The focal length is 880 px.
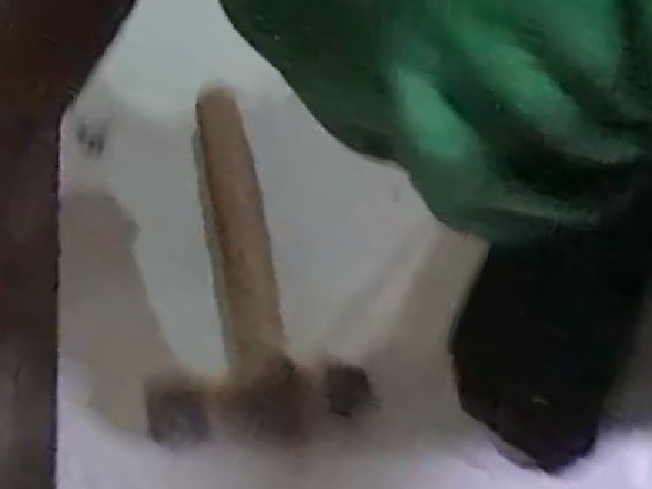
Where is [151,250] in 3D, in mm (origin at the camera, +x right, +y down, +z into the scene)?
(-126, 4, 637)

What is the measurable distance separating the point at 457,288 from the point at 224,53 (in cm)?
24.7

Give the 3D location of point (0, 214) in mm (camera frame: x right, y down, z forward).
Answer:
(-243, -22, 653)

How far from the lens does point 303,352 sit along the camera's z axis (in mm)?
567

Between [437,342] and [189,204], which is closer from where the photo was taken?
[437,342]

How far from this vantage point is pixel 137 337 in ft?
2.061

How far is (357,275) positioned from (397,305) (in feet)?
0.111

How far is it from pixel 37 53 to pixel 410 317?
29.7cm

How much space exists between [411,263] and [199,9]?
248 millimetres

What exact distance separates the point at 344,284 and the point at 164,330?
0.465ft

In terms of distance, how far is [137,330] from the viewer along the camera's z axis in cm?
62.6

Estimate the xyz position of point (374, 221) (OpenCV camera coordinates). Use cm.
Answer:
(3.4, -1.6, 61.3)

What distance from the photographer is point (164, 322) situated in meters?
0.642

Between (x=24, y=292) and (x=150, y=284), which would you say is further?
(x=24, y=292)

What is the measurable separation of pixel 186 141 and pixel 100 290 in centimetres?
13.1

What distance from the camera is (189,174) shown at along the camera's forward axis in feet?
2.195

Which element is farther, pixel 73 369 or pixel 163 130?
pixel 163 130

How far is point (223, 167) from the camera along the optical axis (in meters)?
0.631

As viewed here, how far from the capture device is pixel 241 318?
58.6cm

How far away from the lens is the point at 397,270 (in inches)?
23.71

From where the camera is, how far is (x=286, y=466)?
22.27 inches
